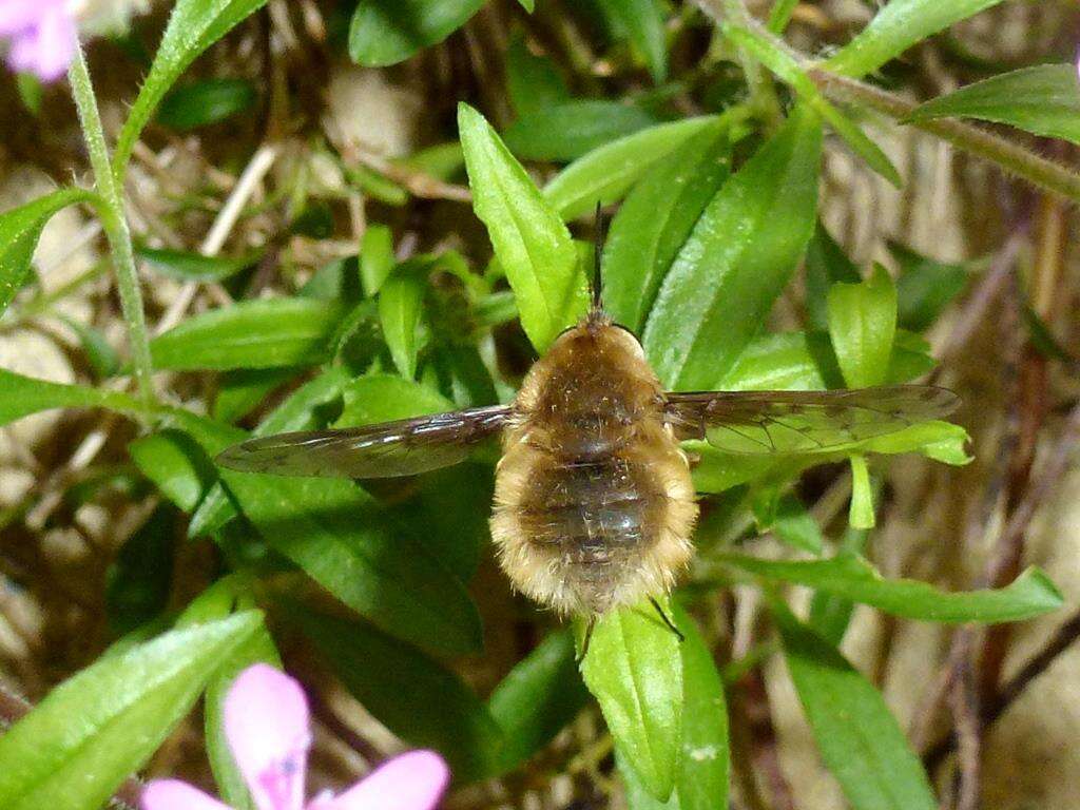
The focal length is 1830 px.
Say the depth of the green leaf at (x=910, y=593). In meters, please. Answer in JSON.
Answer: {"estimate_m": 0.074}
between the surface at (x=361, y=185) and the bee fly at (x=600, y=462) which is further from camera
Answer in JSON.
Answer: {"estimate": "surface at (x=361, y=185)"}
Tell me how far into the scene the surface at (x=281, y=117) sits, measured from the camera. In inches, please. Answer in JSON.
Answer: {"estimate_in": 3.8}
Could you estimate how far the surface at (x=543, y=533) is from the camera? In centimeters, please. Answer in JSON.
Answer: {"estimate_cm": 6.1}
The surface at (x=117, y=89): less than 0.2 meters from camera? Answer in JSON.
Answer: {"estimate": true}
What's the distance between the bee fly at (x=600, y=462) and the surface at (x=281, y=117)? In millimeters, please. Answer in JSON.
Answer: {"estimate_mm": 42}
